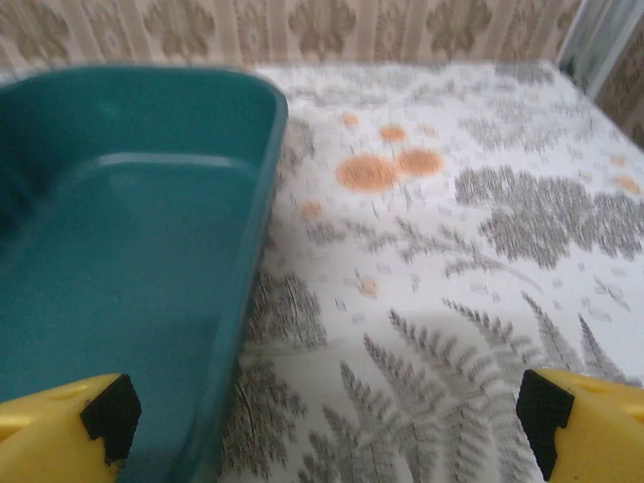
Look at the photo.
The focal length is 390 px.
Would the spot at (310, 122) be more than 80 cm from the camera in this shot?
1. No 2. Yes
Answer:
1
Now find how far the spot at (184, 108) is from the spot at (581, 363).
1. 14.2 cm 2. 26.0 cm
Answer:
2
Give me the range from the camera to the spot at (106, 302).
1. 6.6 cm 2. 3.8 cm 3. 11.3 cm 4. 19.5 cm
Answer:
4
